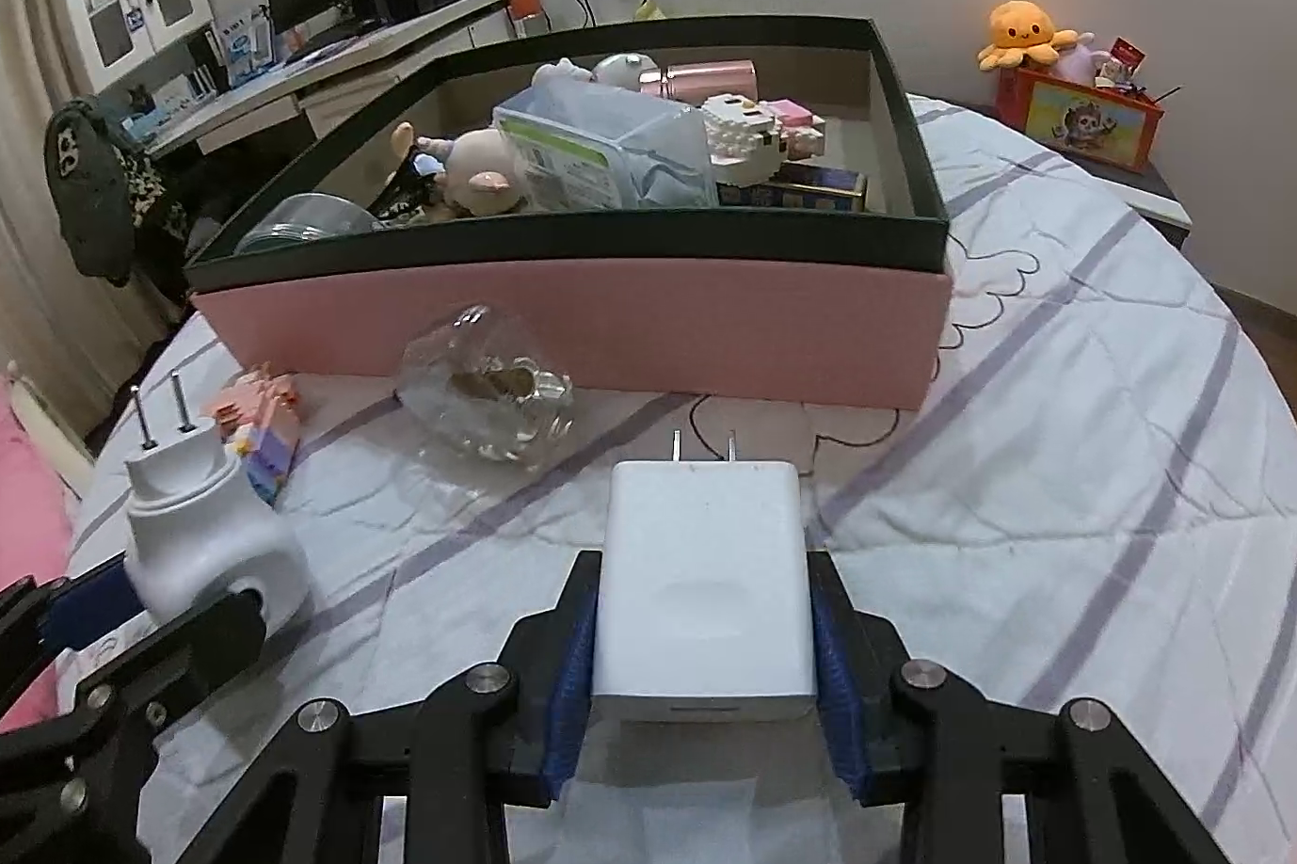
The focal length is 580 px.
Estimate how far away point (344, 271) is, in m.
0.15
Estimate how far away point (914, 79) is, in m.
1.07
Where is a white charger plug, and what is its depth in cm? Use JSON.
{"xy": [702, 613], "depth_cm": 9.7}
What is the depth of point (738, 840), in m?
0.09
